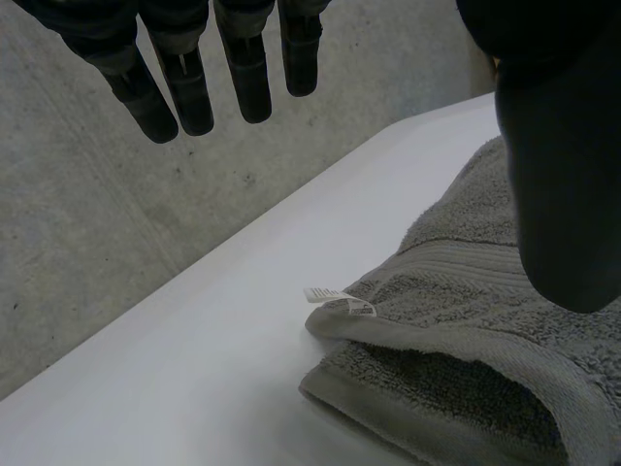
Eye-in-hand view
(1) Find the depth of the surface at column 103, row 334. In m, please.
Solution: 0.563m.
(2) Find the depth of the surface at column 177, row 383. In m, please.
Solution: 0.337m.
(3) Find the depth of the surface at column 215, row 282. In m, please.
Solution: 0.526m.
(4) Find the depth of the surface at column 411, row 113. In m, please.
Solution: 1.030m.
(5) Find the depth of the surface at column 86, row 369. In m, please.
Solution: 0.472m.
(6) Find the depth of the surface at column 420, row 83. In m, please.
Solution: 1.052m.
